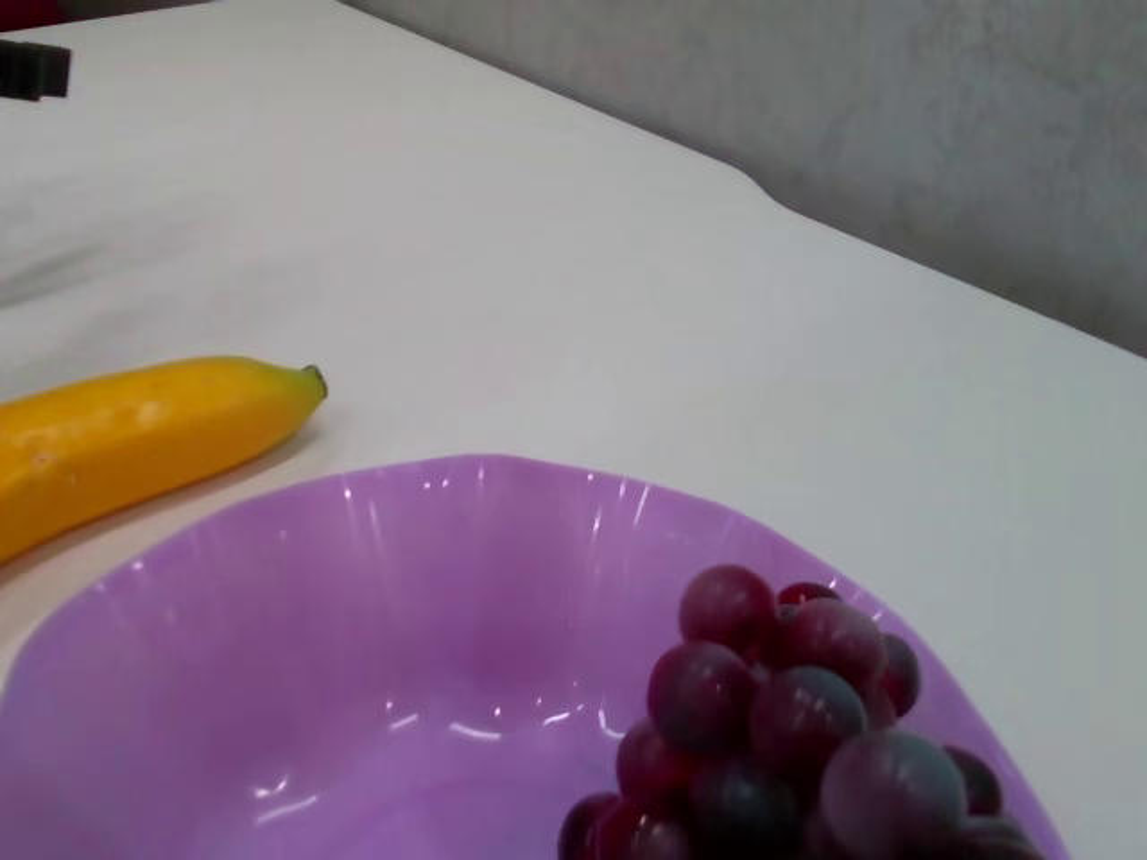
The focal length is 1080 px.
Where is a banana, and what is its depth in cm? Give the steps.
Position in the image: (124, 441)
Endpoints: (121, 372), (170, 490)
Apparent size = √((170 - 121)² + (490 - 372)²) = 128 px
Real size ≈ 4.0 cm
Distance from the camera = focal length · real size / apparent size = 1080 · 4.0 / 128 = 33.8 cm
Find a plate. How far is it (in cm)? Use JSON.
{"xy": [357, 629], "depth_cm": 28.5}
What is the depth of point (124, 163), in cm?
55.8
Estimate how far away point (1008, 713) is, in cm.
32.5
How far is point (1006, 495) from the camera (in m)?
0.420
